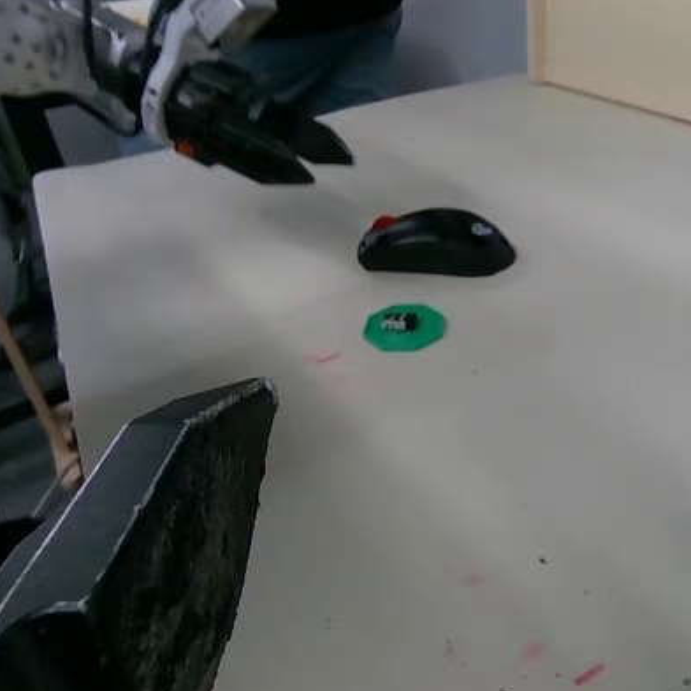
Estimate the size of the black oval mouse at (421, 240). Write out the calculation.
Actual size ≈ 9.9 cm
Opposite edges: (363, 237), (510, 246)
Size in the image = √((510 − 363)² + (246 − 237)²) = 147 px
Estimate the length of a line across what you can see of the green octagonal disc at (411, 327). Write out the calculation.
Actual size ≈ 4.7 cm
Opposite edges: (364, 327), (445, 327)
Size in the image = 445 − 364 = 81 px
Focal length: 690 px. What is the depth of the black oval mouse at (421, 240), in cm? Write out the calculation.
Distance = focal length × actual size / size in the image = 690 × 9.9 / 147 = 46.5 cm
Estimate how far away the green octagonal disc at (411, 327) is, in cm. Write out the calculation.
Distance = focal length × actual size / size in the image = 690 × 4.7 / 81 = 40.0 cm
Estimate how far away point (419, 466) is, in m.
0.298
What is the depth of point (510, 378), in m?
0.347
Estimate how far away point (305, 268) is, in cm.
47.3
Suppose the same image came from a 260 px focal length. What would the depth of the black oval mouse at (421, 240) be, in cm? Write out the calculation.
Distance = focal length × actual size / size in the image = 260 × 9.9 / 147 = 17.5 cm
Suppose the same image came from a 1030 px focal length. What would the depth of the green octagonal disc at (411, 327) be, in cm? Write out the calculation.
Distance = focal length × actual size / size in the image = 1030 × 4.7 / 81 = 59.8 cm
